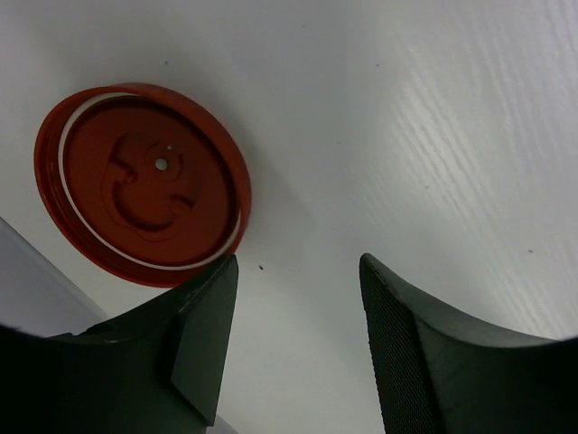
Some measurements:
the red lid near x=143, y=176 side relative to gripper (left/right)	left
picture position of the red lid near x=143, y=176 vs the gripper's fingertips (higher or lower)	higher
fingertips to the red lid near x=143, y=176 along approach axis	6 cm
